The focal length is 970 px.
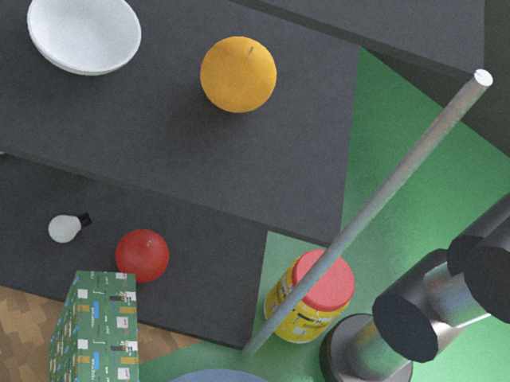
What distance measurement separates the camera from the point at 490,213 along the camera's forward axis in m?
1.008

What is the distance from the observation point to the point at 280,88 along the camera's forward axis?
1.071 meters

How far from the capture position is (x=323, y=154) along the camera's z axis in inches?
41.10

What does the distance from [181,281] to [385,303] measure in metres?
0.284

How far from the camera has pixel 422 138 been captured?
2.705ft

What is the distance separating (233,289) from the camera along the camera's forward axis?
126.2 cm

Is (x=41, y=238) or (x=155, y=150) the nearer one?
(x=155, y=150)

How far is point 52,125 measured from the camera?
0.954m

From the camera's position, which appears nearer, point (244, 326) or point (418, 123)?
point (244, 326)

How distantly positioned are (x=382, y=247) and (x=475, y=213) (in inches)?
7.11

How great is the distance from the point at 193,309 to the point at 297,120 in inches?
12.22

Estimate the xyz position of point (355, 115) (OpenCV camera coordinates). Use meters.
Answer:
(0.155, -0.115, 1.495)

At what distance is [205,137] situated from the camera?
100.6 cm

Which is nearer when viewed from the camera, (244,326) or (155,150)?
(155,150)

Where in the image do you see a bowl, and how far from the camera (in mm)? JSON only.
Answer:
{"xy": [84, 33], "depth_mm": 1018}

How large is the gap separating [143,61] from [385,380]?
1.695 feet

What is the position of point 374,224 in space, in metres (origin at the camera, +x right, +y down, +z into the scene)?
(0.171, 0.048, 1.402)

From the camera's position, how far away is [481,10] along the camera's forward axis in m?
0.794
